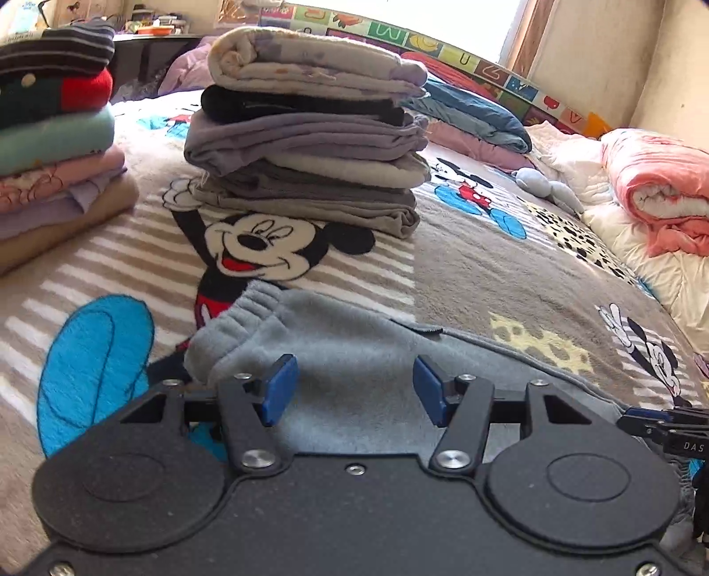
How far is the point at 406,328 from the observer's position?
0.704 feet

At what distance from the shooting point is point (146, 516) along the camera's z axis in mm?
38

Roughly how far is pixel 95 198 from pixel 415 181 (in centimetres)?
33.8

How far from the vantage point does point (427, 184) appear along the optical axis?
0.564 metres

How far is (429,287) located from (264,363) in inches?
7.65

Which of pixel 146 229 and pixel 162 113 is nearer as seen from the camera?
pixel 146 229

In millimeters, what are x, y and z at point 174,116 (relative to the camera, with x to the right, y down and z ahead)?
(-379, -353, 549)

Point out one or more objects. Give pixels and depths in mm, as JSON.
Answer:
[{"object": "cartoon-mouse blanket", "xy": [465, 265], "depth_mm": 359}, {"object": "elastic cuff", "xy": [234, 323], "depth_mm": 160}]

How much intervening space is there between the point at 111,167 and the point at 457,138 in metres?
1.028

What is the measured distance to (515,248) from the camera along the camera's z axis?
1.485ft

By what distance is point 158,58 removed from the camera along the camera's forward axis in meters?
1.100

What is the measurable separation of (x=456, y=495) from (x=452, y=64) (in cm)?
161.9

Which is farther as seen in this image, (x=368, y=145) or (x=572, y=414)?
(x=368, y=145)

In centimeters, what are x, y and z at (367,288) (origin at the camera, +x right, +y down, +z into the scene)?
(1.0, 0.3, 27.6)

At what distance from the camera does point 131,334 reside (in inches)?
6.75

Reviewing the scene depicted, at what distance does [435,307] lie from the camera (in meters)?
0.284

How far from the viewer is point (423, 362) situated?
12.6 cm

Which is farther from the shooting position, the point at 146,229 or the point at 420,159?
the point at 420,159
